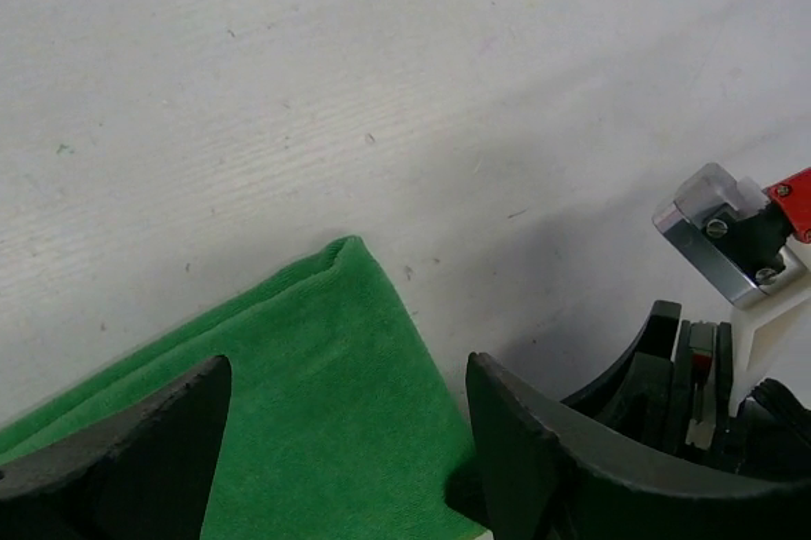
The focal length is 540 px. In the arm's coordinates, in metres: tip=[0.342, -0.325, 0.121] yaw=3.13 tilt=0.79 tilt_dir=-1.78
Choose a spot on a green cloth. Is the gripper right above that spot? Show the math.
Green cloth: pixel (347, 435)
Spot straight below the gripper: (317, 311)
Gap right in the image ≈ 0.014 m
Gap up in the image ≈ -0.060 m
Image right, in the arm's axes = (cos(yaw), sin(yaw)) = (cos(3.13), sin(3.13)) = (-1.000, 0.012)
Image up, in the arm's axes = (-sin(yaw), cos(yaw)) = (-0.012, -1.000)
Move = gap right × image right + gap up × image up = 0.014 × (-1.000, 0.012) + (-0.060) × (-0.012, -1.000) = (-0.013, 0.060) m
Goal = tip + move = (0.342, -0.325) + (-0.013, 0.060) = (0.329, -0.265) m
Length of the move = √((-0.013)² + 0.060²) = 0.061 m
Lined up (within 0.02 m)? 0.061 ≥ 0.02, so no
